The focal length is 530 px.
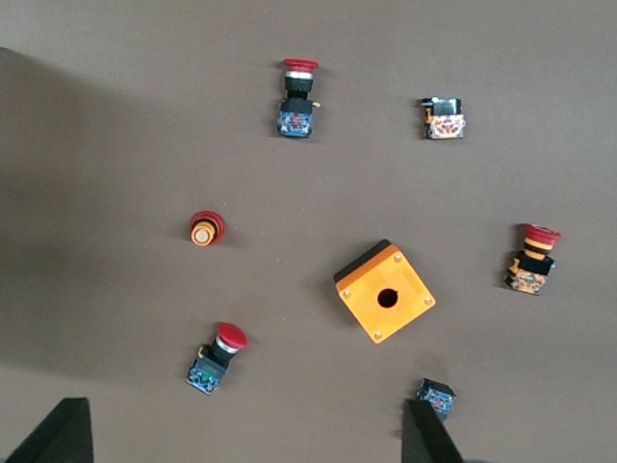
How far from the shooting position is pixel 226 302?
611 millimetres

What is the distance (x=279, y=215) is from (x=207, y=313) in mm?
142

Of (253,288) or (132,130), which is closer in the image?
(132,130)

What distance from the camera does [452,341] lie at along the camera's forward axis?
63.9 centimetres

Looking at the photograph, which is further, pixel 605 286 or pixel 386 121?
pixel 605 286

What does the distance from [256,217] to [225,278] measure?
0.080m

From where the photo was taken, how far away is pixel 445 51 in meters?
0.572

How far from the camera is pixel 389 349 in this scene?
2.085ft

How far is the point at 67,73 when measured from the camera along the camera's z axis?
0.551 meters

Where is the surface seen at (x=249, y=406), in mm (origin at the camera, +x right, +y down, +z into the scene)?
(-72, 212, 638)

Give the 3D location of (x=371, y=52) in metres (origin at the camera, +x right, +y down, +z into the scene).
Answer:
(0.067, -0.190, 0.567)

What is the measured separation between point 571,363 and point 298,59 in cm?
48.6

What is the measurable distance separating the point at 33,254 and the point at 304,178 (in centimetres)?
31.7

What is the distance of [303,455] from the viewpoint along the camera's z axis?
0.656m

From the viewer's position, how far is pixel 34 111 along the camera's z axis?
0.557 metres

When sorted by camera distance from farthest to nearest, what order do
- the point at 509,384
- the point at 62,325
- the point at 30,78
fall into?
the point at 509,384
the point at 62,325
the point at 30,78

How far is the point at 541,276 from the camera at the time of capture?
0.599m

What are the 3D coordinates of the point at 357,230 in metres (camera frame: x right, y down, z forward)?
(0.055, -0.001, 0.604)

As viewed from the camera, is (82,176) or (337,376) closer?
(82,176)

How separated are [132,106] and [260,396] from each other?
366 mm

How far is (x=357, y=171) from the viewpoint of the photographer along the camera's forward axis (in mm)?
591

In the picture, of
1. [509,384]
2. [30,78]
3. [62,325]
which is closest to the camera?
[30,78]

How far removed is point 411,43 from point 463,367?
38.2 cm
